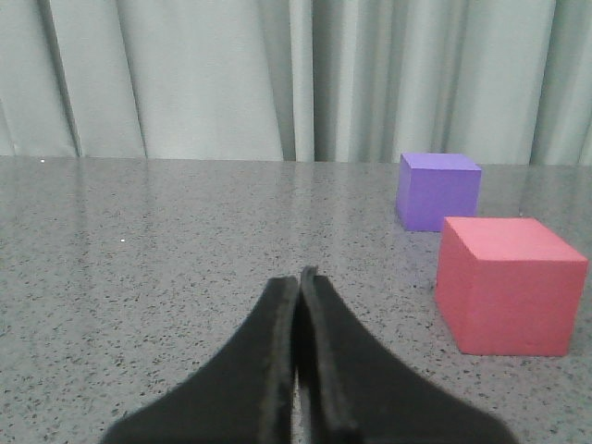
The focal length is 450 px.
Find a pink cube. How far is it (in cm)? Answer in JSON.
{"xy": [511, 279], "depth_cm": 23.9}
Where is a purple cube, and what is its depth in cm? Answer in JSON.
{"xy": [438, 184], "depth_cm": 40.1}
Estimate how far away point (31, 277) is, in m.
0.328
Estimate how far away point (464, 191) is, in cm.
40.2
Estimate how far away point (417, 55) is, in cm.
61.2
